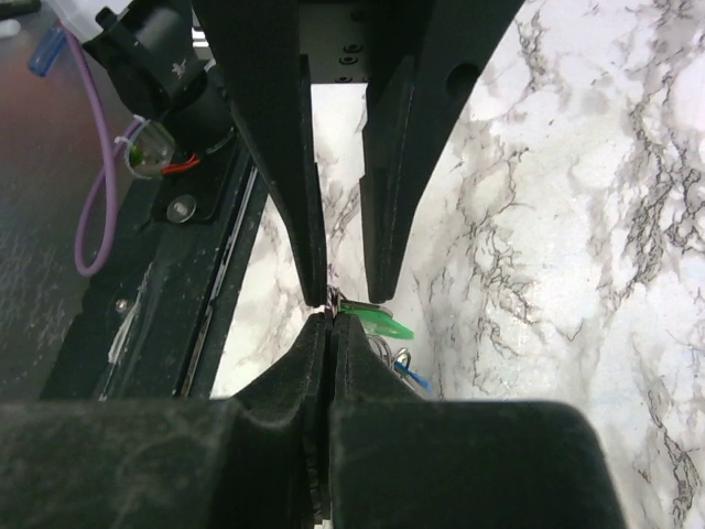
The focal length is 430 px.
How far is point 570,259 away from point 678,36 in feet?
0.757

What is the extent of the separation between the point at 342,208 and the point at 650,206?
230mm

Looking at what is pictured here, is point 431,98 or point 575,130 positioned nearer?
point 431,98

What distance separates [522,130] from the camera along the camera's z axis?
357 mm

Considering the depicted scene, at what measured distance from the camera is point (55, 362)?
14.47 inches

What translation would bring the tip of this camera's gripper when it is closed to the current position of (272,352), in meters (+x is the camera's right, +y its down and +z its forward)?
(-0.057, 0.044, 0.178)

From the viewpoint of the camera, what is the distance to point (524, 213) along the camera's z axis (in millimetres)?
325

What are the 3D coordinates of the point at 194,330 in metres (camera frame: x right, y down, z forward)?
(-0.133, 0.051, 0.354)

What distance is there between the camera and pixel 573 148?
1.111ft

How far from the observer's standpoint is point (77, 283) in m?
0.399

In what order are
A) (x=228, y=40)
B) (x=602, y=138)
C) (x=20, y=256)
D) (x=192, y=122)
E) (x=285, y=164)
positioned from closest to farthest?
(x=228, y=40) → (x=285, y=164) → (x=602, y=138) → (x=192, y=122) → (x=20, y=256)

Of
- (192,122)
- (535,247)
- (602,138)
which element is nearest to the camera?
(535,247)

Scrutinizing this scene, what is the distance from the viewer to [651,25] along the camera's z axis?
37.1 cm

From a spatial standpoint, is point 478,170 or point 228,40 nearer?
point 228,40

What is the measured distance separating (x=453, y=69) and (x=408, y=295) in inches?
9.14

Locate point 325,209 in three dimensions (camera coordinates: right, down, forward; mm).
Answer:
(-26, -49, 370)

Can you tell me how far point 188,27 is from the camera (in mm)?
326

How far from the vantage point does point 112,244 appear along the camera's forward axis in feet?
1.329

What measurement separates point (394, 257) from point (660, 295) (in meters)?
0.236

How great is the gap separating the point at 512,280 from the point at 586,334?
2.30 inches

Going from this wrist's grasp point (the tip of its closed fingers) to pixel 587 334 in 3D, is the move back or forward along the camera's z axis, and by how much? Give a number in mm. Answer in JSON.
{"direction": "forward", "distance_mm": 130}

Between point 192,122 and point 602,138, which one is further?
point 192,122

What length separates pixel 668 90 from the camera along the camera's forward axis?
0.341 meters

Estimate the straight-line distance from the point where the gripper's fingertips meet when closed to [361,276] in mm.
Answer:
188

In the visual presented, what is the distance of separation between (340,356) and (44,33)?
2.493 ft

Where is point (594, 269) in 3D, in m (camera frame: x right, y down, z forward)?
(0.164, 0.001, 0.296)

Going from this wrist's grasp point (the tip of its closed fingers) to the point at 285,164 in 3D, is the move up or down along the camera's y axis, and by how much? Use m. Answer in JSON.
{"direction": "up", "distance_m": 0.045}
